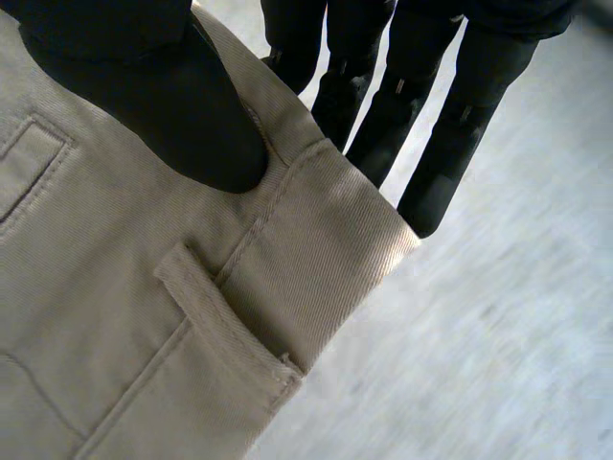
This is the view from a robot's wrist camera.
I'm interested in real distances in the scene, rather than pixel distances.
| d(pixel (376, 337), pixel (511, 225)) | 0.314 metres |
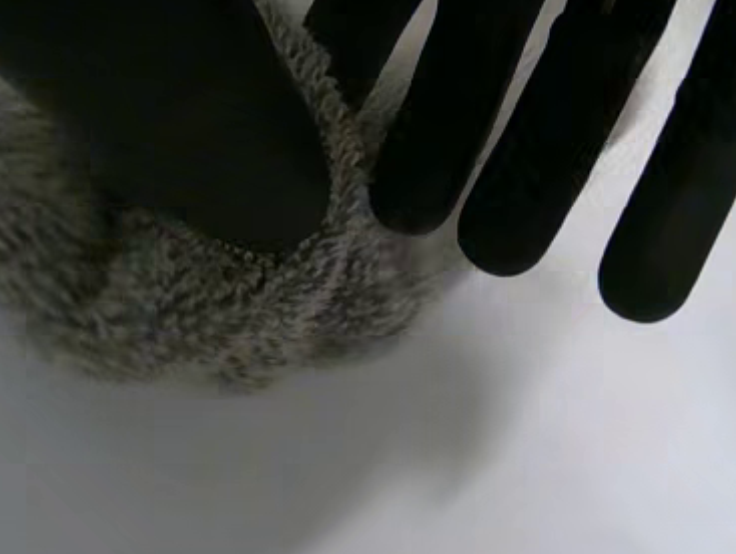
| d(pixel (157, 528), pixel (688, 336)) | 0.193 metres |
